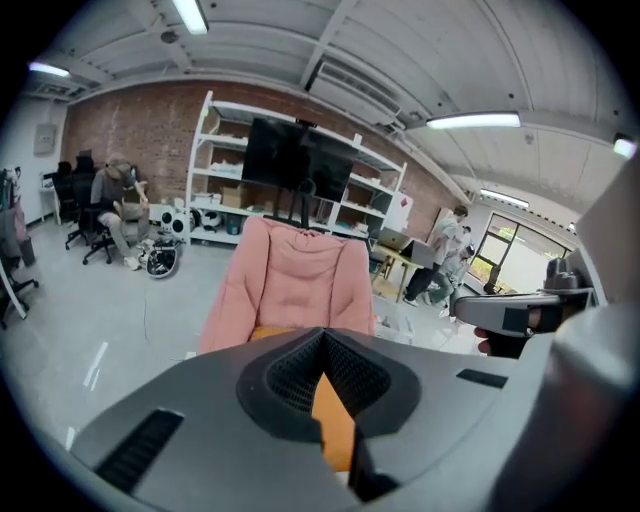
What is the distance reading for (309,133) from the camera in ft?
4.406

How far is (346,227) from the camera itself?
2524 mm

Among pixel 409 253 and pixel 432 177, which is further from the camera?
pixel 432 177

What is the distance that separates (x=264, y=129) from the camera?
1.226m

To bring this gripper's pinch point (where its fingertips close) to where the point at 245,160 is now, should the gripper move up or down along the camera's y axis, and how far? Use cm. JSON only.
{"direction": "up", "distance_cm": 103.7}

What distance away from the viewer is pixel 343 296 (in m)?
0.693

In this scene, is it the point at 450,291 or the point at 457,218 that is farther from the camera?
the point at 450,291

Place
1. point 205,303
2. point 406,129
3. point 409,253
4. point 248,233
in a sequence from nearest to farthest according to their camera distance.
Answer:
point 248,233
point 205,303
point 409,253
point 406,129

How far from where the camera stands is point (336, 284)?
2.405ft

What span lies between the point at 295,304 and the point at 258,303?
175mm

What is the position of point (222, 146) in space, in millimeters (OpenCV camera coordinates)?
(-1423, -1550, 1668)

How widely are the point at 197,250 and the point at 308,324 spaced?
183.1 cm

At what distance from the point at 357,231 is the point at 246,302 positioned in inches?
88.47

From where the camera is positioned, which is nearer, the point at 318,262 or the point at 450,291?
the point at 318,262

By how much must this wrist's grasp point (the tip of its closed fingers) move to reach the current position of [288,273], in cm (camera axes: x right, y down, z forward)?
(-16.5, 4.1, 59.9)

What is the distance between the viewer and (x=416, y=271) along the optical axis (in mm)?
2022

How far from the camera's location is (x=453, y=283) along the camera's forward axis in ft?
6.645

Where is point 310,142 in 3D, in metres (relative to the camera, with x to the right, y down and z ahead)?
(-0.115, -1.189, 1.393)

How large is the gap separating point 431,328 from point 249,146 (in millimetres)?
3120

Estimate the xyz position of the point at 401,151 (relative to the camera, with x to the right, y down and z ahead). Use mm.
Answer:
(1676, -2144, 2579)

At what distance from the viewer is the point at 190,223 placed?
1.662 metres

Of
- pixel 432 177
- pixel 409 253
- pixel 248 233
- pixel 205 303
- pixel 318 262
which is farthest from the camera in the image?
pixel 432 177

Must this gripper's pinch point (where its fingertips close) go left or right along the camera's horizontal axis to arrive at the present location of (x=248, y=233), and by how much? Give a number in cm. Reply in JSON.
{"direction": "left", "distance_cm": 32.3}

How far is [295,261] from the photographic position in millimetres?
707

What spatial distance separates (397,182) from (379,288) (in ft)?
5.770

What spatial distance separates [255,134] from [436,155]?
147.44 inches

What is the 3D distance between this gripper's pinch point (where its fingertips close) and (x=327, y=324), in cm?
65.5
